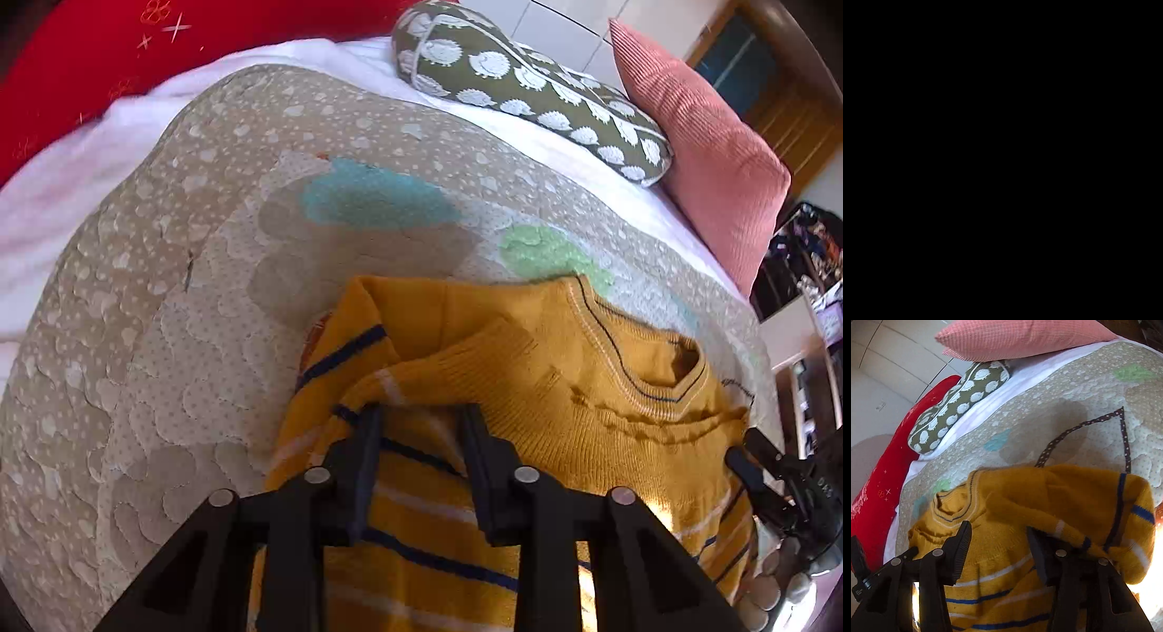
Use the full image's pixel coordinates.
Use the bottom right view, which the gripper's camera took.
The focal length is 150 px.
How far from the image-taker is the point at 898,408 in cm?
151.1

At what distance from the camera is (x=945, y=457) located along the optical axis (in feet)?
1.104

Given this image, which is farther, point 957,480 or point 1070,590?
point 957,480

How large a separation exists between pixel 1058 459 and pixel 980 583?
14.6 cm

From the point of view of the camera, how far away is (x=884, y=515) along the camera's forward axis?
476 mm

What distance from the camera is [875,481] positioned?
0.449 metres

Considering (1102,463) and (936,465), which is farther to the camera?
(936,465)

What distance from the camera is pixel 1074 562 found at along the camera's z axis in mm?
61

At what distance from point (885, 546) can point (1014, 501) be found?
0.751 m

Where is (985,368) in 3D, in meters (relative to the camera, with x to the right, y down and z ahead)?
(-0.053, -0.286, 0.312)

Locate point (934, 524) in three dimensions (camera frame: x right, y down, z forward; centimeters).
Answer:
(-12.8, 8.6, 23.0)

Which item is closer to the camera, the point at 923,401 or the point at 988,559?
the point at 988,559

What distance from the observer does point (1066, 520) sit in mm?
103

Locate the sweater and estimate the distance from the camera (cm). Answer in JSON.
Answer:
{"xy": [1050, 502], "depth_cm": 11.5}

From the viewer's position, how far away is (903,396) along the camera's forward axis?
5.231 ft

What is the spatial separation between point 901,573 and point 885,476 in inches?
24.99

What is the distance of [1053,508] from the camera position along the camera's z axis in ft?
0.368

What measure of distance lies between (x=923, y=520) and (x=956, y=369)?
1.918 m
